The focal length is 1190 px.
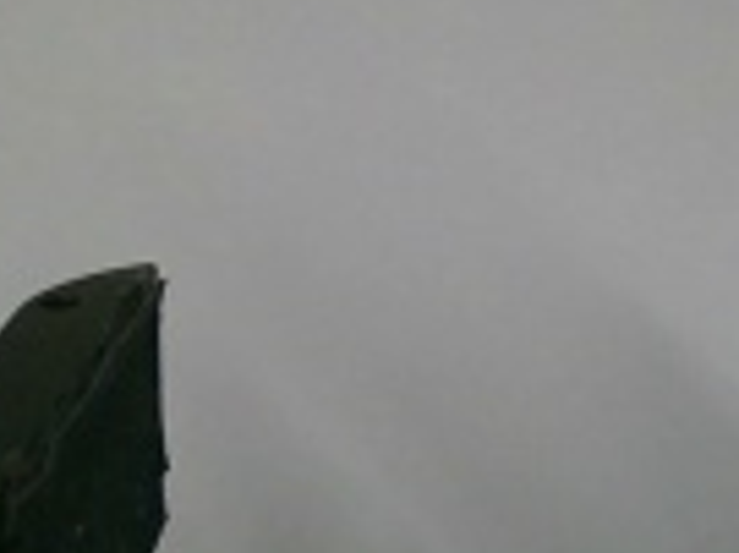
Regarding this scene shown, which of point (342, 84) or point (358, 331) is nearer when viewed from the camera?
point (358, 331)

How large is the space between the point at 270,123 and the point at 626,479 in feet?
0.259

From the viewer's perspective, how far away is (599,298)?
17.1 centimetres

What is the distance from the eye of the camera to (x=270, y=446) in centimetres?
15.5

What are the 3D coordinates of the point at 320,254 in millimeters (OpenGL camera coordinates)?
(-7, 3, -174)

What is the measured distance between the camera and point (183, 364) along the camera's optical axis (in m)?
0.162

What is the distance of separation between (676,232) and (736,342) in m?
0.020

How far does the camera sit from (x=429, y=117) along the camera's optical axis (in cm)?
19.1

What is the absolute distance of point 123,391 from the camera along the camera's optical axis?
8.7cm

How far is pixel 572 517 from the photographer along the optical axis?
5.90 inches

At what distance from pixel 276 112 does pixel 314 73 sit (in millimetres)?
11

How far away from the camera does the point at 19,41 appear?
200 mm

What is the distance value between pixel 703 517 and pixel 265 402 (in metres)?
0.058

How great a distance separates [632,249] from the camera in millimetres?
176

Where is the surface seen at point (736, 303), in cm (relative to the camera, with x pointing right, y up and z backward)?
(5.3, -0.4, -17.0)

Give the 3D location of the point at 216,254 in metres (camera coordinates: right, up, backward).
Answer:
(-0.022, 0.003, -0.173)

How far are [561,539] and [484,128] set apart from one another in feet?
0.230

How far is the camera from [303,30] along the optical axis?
7.98 inches

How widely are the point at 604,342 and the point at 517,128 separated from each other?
0.137 feet
